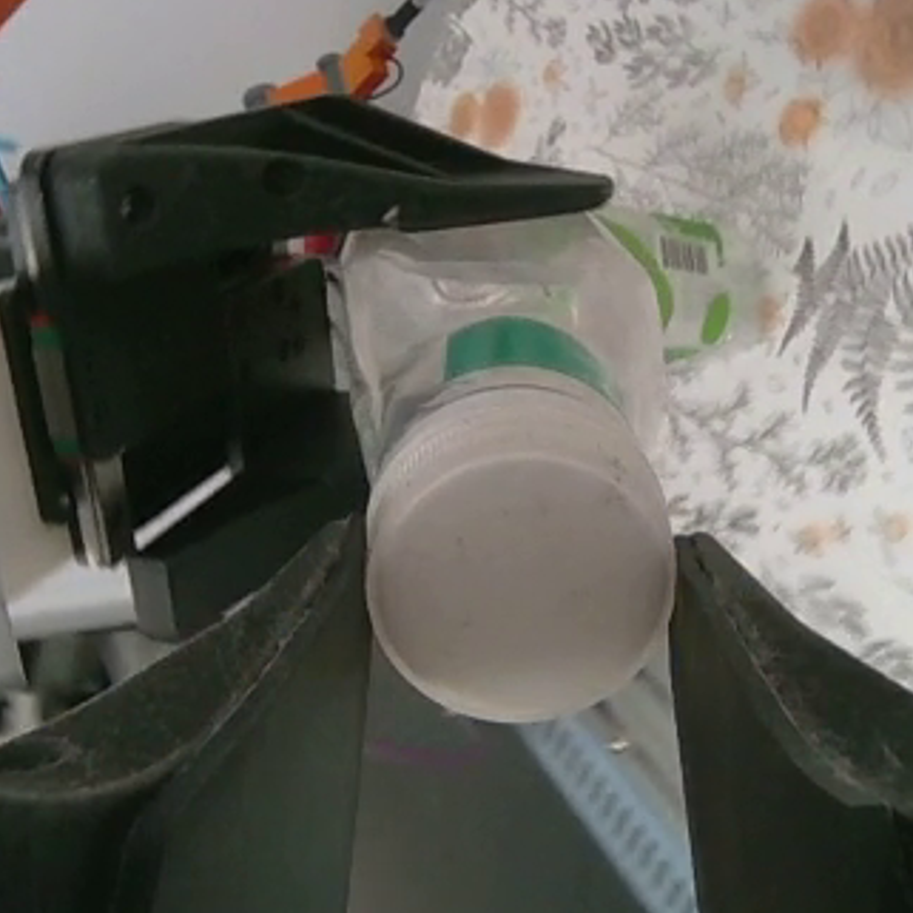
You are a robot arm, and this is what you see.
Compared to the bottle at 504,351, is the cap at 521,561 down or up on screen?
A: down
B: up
A
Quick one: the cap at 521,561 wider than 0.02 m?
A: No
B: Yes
B
